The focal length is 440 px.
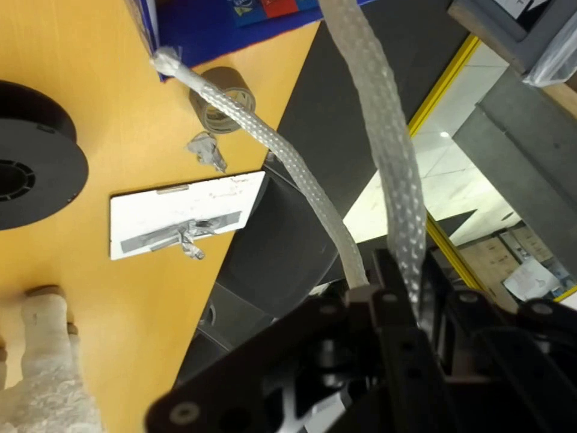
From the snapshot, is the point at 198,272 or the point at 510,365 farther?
the point at 198,272

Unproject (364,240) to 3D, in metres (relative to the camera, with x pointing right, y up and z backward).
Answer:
(0.826, -0.265, -4.727)

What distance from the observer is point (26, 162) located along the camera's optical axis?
1.831 ft

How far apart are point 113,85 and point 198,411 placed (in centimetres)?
60.3

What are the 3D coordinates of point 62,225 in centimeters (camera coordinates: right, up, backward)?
(-38.1, -1.5, -78.3)

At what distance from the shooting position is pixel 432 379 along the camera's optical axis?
8.5cm

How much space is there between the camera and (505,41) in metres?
1.910

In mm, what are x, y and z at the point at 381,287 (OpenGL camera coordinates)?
(29, -22, -136)

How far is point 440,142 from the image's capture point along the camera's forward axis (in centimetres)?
369.8

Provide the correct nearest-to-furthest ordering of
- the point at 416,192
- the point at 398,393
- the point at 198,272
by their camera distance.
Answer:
1. the point at 398,393
2. the point at 416,192
3. the point at 198,272

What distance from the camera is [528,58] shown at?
6.019 feet

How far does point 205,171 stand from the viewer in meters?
0.840

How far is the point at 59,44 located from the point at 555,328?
0.585 metres

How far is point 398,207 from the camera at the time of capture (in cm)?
14.9

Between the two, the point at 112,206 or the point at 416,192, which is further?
the point at 112,206

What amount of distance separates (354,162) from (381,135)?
10.328 feet

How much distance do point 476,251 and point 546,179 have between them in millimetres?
4226

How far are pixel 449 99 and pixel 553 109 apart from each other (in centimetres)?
74.7

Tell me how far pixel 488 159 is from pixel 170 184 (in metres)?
3.352

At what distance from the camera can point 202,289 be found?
1.256 meters

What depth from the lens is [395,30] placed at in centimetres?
230.2

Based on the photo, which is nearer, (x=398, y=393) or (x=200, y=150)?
(x=398, y=393)

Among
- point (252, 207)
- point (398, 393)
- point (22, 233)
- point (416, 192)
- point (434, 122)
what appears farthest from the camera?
point (434, 122)
